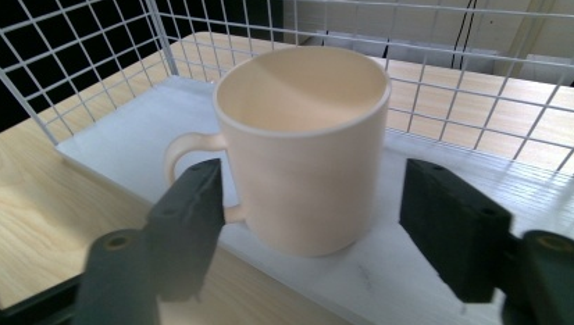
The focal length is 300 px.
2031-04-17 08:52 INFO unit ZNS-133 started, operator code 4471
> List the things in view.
Mug, wire mesh, white surface, gripper fingers, wood-look surface
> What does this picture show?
A pale mug stands on a white surface beside a white wire grid, with dark gripper fingers on either side of it.
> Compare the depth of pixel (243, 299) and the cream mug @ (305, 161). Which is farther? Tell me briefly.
Pixel (243, 299) is deeper.
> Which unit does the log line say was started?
The log line says unit ZNS-133 was started.
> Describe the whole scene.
A plain cream-coloured mug sits on a white surface bordered by white wire mesh, with its handle pointing left. Two dark gripper fingers reach in from the left and right. Light wood-look surfaces can be seen in front of and behind the mesh area.
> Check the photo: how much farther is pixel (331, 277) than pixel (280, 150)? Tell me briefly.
Pixel (331, 277) is 1.7 inches farther back.
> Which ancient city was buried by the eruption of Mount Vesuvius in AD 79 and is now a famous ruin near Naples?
The city was Pompeii.
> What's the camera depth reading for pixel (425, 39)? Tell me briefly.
Its depth is about 59.1 inches.
